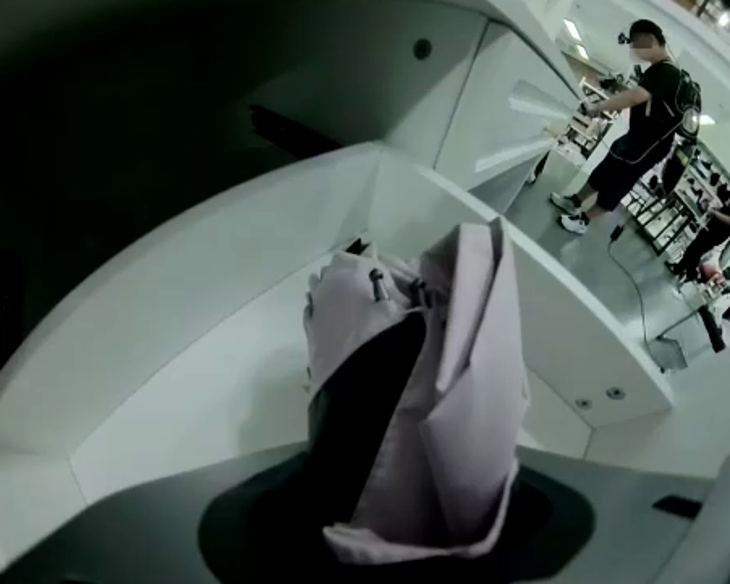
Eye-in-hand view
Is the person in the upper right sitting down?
No, the person is standing.
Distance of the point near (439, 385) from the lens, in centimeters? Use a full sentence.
Judging by eye, the point near (439, 385) is 6.3 cm from the camera.
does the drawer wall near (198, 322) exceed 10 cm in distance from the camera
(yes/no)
yes
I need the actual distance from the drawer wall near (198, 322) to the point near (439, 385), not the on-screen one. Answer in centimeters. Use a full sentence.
A string stretched from the drawer wall near (198, 322) to the point near (439, 385) would measure 18.4 cm.
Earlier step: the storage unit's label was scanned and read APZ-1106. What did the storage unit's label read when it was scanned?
APZ-1106
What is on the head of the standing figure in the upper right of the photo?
It is a dark cap with a small device attached at the front.
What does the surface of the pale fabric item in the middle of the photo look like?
It is plain and matte, with folds and creases.
